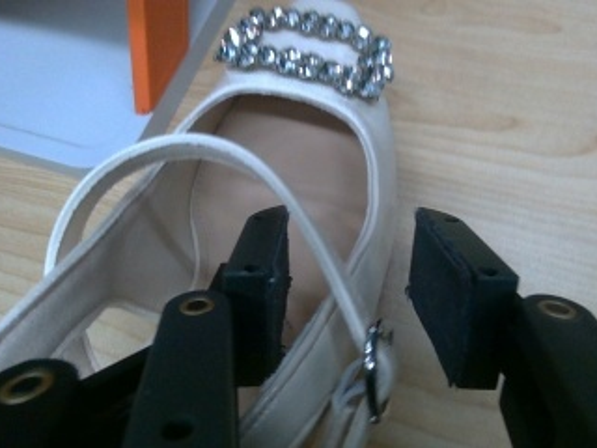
**Question:** Nearer to camera: the point at [523, 150], or the rhinestone buckle seen at [308, 49]?
[1] the point at [523, 150]
[2] the rhinestone buckle seen at [308, 49]
**Answer:** [2] the rhinestone buckle seen at [308, 49]

**Question:** Which is at a greater distance from the camera, the point at [579, 344] or the point at [452, 318]?
[1] the point at [452, 318]
[2] the point at [579, 344]
**Answer:** [1] the point at [452, 318]

**Question:** If I'm looking through this camera, how far away is the point at [467, 258]?
[1] 0.132 m
[2] 0.078 m
[3] 0.223 m
**Answer:** [2] 0.078 m

**Question:** Range to the point at [443, 219]?
[1] 0.037 m
[2] 0.156 m
[3] 0.096 m
[4] 0.059 m
**Answer:** [3] 0.096 m

**Question:** the depth at the point at [400, 210]?
[1] 0.068 m
[2] 0.158 m
[3] 0.104 m
**Answer:** [2] 0.158 m

